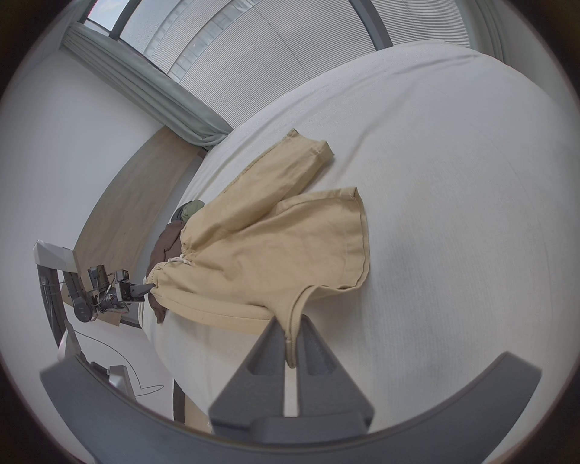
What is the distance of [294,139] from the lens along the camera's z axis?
1.164 feet

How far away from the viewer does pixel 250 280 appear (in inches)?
8.30

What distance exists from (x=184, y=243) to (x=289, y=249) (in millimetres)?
344

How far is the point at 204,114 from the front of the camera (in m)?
0.954

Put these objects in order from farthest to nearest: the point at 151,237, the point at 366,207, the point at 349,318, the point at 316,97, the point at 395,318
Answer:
the point at 151,237 → the point at 316,97 → the point at 366,207 → the point at 349,318 → the point at 395,318

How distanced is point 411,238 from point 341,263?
7.6 centimetres

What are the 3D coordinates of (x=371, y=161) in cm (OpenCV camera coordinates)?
(11.8, -10.2, 19.6)

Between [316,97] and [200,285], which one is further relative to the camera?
[316,97]

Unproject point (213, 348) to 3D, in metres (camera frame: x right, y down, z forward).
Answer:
(-0.126, 0.194, 0.210)

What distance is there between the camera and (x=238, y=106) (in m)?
1.002

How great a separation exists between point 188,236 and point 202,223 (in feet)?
0.219

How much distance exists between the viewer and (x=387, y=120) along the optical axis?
8.29 inches

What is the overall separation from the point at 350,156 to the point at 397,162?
75 millimetres

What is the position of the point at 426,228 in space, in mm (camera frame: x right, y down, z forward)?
(135, -4, 122)

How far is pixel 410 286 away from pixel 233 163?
642 mm

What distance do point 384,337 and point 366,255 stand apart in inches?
3.15

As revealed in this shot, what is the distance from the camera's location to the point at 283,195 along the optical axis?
0.807 feet

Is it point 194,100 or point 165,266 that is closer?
point 165,266

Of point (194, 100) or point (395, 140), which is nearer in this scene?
point (395, 140)

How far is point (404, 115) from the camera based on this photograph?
0.192 meters

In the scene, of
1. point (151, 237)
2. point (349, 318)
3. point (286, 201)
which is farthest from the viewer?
point (151, 237)

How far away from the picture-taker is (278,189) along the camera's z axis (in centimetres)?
24.6

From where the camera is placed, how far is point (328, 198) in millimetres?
203
